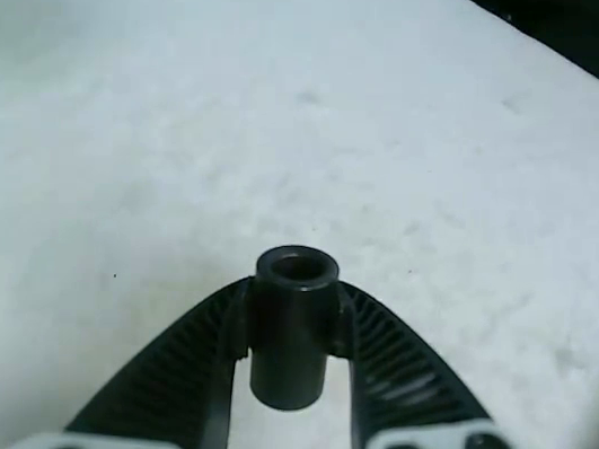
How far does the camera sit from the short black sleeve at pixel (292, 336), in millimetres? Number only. 120
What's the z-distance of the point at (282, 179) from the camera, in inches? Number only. 10
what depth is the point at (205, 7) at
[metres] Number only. 0.33
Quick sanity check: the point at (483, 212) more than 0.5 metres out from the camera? No
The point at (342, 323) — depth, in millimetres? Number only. 121
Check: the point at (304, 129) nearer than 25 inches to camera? Yes
